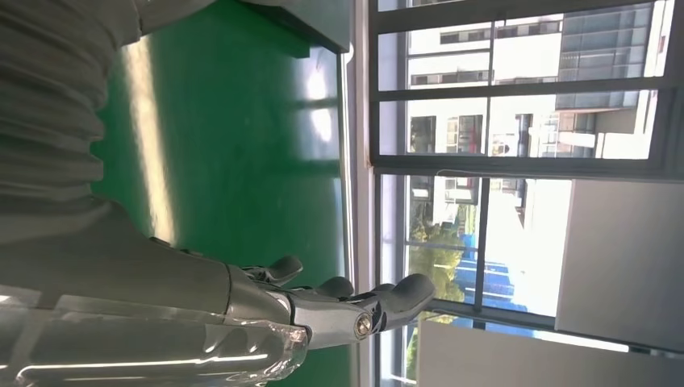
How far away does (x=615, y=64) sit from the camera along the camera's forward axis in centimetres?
182.7

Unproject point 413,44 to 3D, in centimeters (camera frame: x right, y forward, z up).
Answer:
(46.7, 222.6, 98.9)

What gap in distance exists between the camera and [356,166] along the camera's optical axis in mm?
2296

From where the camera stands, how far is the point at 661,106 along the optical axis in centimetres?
174.3

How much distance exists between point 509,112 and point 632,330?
1.345 m

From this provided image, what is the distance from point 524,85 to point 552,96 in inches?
6.34

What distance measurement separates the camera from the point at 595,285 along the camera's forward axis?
185.9cm

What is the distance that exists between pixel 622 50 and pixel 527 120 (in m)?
0.544

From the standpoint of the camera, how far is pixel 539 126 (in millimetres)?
2014

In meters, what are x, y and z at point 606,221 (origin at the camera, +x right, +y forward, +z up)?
(1.407, 1.818, -0.122)

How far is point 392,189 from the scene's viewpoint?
8.167 ft

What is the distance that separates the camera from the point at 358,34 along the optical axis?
86.71 inches

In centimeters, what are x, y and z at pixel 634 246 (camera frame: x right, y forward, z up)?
(152.2, 178.1, -24.9)

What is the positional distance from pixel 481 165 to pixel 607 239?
2.501ft

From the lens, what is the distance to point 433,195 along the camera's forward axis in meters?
2.370

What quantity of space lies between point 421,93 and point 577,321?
1.593 metres

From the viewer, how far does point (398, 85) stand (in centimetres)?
226.8

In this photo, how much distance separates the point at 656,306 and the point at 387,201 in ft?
5.163
